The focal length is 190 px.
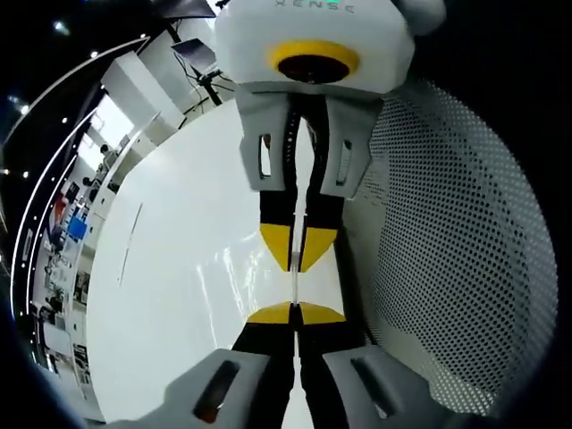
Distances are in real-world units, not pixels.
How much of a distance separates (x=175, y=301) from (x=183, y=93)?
529.1cm

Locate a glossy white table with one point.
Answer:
(179,295)

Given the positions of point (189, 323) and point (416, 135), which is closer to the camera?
point (416, 135)

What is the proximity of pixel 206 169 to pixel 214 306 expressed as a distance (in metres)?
0.315

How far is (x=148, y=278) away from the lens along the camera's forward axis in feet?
1.021

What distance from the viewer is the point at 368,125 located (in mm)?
84

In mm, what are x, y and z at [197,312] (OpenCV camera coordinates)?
(-143, 147, 234)

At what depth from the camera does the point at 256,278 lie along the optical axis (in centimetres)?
23.2

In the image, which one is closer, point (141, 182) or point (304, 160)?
point (304, 160)

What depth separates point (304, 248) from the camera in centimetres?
12.3

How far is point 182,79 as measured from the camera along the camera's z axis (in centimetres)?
320.1

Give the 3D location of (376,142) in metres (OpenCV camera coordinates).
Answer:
(0.083, -0.071, 0.160)

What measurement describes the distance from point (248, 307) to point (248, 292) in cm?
1.9

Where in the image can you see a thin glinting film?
[293, 289]

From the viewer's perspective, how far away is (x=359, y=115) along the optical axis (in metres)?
0.081

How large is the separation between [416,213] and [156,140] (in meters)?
4.593

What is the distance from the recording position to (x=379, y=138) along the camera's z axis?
0.512 feet

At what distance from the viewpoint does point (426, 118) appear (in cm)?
9.9

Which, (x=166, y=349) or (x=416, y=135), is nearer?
(x=416, y=135)
